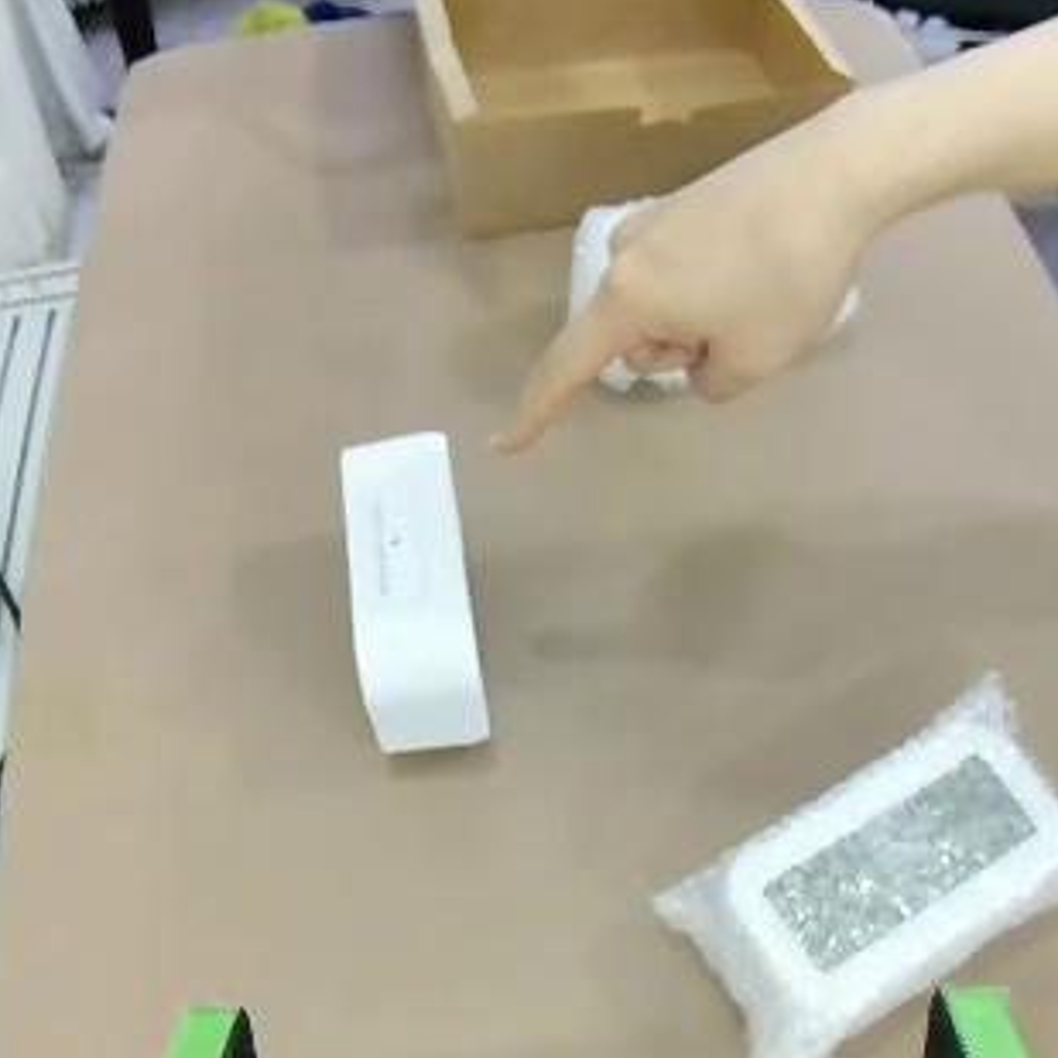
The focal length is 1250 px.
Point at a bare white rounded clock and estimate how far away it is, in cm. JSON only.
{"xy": [409, 594], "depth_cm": 50.0}
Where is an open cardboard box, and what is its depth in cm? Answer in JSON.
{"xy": [614, 63], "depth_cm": 82.0}
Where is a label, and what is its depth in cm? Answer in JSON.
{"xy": [878, 888], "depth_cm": 45.1}
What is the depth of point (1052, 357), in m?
0.673
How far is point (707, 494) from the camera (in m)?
0.617
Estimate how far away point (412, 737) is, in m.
0.514
